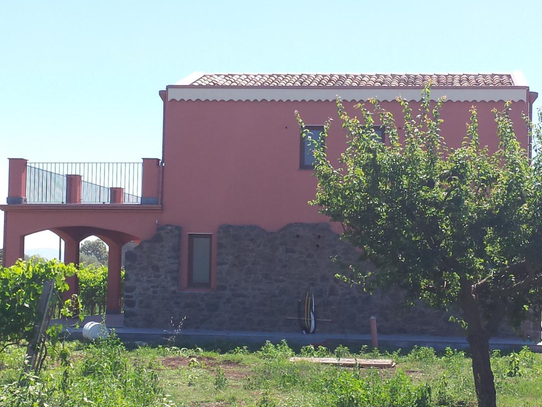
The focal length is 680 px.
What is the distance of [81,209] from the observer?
56.0 feet

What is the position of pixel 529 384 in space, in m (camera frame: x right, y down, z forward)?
(3.81, 2.67, 9.96)

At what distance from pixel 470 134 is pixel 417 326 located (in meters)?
8.84

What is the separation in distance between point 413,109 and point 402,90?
23.0 inches

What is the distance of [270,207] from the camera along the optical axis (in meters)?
16.5

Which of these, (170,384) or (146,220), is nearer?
(170,384)

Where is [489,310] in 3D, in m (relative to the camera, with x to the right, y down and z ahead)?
(2.62, 1.28, 8.09)

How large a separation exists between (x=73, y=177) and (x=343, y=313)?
316 inches

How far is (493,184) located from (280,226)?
9.27 metres

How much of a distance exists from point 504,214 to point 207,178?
10539 millimetres

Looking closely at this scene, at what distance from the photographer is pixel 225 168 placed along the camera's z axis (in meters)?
16.6

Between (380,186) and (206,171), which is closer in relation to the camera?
(380,186)

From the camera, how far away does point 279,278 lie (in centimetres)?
1624

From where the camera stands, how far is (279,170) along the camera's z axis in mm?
16537

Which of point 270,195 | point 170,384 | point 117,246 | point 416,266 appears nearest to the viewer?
point 416,266

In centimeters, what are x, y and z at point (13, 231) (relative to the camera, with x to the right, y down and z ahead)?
(-659, 71, 1730)

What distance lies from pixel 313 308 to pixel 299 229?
1917 millimetres

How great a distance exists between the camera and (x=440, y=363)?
11914 millimetres

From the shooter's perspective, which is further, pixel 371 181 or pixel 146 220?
pixel 146 220

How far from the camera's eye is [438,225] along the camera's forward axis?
23.9 feet

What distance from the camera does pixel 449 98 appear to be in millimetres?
15999

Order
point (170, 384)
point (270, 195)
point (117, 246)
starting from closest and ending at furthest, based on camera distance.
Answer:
1. point (170, 384)
2. point (270, 195)
3. point (117, 246)

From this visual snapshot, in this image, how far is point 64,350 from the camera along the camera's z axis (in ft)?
29.8
